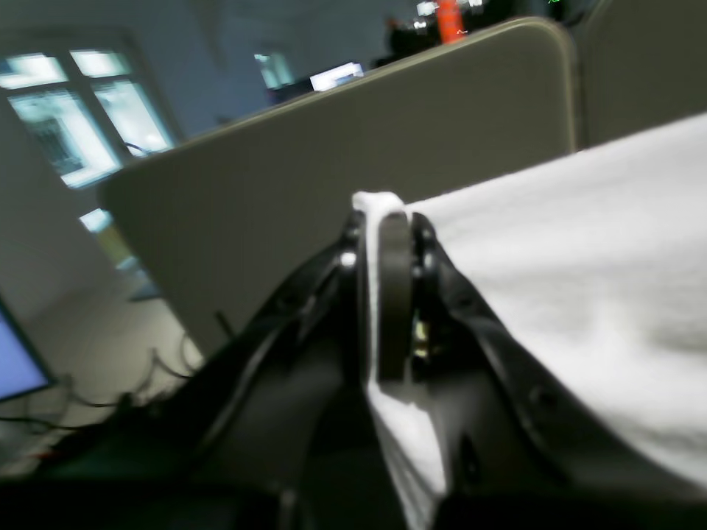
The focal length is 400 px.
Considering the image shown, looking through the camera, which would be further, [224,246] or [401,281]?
[224,246]

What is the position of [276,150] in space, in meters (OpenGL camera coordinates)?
(-0.111, 0.167, -0.597)

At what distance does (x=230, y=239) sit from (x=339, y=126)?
27.0 centimetres

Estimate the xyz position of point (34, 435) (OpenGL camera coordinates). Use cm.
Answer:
(-66.1, -35.5, -87.4)

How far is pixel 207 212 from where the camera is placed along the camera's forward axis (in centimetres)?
67.2

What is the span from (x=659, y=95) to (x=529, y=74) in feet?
0.558

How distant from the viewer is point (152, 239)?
720mm

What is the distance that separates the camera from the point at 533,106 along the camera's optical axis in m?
0.509

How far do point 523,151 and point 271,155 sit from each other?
362 millimetres

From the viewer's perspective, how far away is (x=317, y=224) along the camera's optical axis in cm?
64.5

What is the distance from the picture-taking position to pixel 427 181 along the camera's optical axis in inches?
22.92

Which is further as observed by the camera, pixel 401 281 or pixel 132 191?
pixel 132 191

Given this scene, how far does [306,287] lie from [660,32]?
59.0 centimetres

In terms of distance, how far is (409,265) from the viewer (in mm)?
97

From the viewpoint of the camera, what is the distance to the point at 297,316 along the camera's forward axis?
0.081 metres

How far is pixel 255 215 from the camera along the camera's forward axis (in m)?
0.658

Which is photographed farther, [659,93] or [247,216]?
[247,216]
